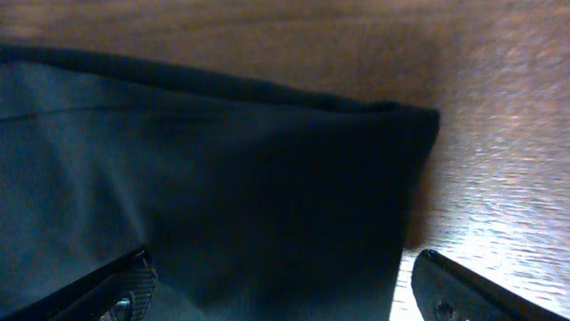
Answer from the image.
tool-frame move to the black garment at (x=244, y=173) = Left: 0.02 meters / up: 0.02 meters / forward: 0.03 meters
